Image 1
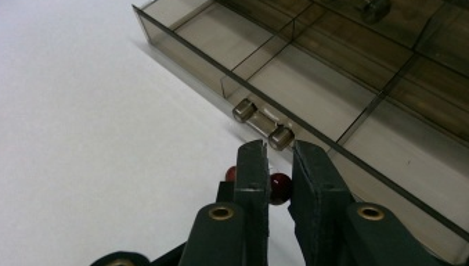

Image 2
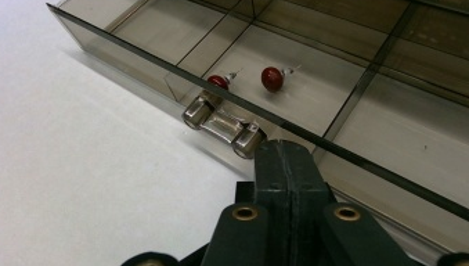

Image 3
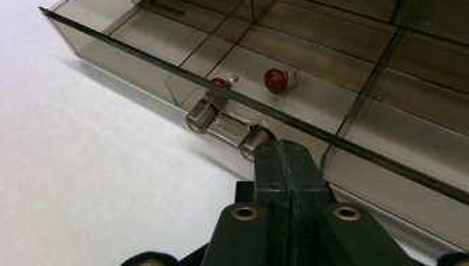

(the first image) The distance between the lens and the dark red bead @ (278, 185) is 89 mm.
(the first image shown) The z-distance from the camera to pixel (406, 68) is 154 mm.
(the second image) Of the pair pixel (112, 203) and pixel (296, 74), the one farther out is pixel (296, 74).
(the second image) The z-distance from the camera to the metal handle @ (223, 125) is 117 mm.
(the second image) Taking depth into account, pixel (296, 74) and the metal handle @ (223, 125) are 52 mm apart.
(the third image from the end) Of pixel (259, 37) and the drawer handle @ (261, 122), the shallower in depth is the drawer handle @ (261, 122).
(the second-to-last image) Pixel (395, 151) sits 116 mm from the camera.
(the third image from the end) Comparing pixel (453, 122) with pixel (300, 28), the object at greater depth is pixel (300, 28).
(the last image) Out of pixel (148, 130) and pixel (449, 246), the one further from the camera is pixel (148, 130).
